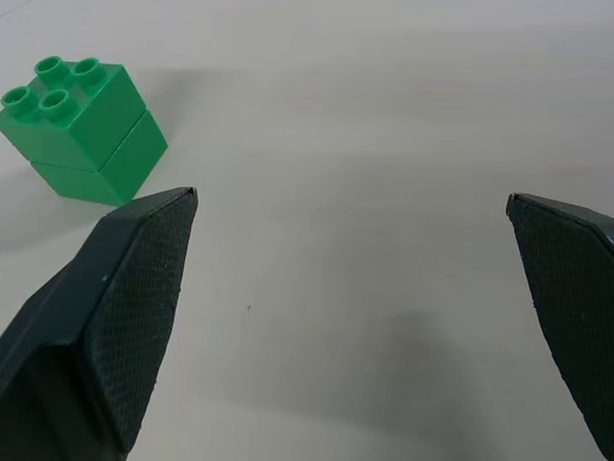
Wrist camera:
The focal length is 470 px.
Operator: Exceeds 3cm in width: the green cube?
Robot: yes
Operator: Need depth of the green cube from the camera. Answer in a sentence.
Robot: It's roughly 15cm from the lens.
